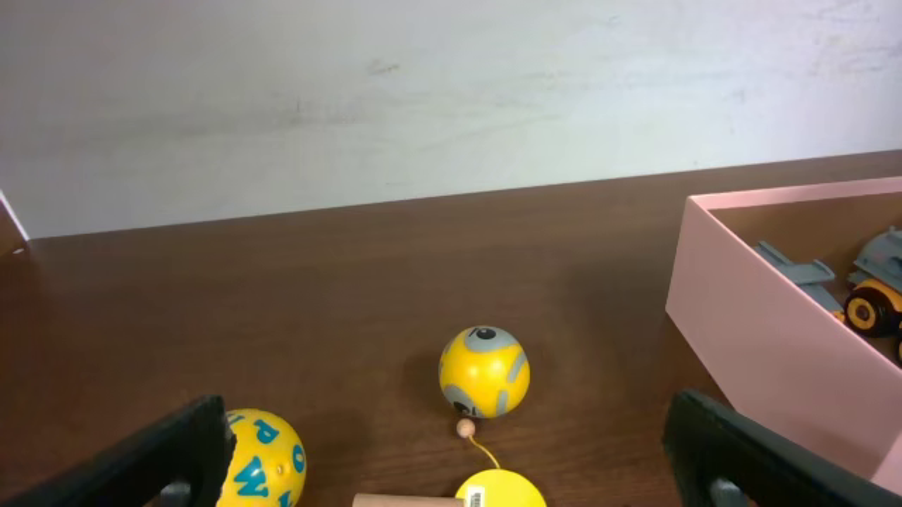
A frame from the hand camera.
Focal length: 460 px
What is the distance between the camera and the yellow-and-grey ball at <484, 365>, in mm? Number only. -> 268
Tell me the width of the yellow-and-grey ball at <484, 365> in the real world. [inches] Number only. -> 2.1
